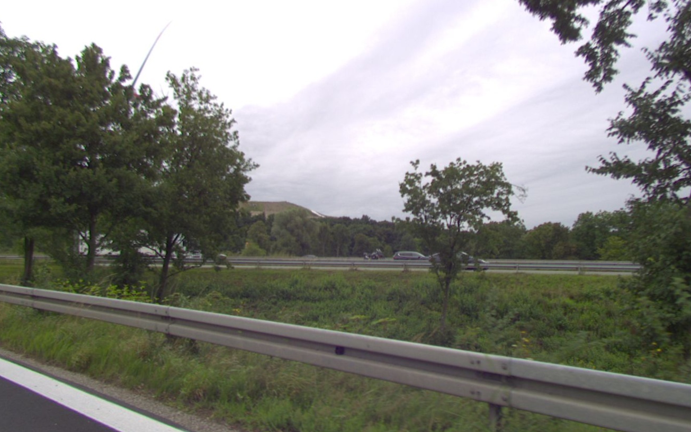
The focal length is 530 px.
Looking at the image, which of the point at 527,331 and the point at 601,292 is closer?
the point at 527,331

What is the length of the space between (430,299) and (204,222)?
16.3m

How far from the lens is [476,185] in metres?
28.9

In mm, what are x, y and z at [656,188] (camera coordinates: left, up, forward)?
(-5408, 456, 9224)

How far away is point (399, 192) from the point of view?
30611 millimetres

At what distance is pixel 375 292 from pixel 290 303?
593 centimetres

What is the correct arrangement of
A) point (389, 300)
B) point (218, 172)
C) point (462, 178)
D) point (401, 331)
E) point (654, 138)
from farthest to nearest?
point (389, 300), point (401, 331), point (462, 178), point (218, 172), point (654, 138)

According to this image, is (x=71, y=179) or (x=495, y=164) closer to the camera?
(x=71, y=179)

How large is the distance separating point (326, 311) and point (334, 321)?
4.52ft

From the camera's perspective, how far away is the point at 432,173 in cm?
2879

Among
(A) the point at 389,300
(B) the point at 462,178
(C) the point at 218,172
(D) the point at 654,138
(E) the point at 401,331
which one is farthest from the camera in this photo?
(A) the point at 389,300

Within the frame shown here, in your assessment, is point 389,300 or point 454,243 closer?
point 454,243

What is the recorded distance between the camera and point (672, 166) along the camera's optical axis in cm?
915

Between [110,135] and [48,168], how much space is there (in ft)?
7.44

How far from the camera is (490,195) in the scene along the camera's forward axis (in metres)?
28.0

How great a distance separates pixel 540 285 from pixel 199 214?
2314cm

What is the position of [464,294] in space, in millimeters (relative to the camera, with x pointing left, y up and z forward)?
(-7650, -4899, 33855)

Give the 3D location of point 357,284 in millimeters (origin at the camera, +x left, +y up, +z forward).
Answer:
(-879, -4836, 38037)

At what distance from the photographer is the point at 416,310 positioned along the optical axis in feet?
108

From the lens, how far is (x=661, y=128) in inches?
364

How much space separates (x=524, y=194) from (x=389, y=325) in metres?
10.7

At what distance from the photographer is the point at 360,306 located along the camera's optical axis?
112ft

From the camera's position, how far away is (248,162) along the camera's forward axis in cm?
2407
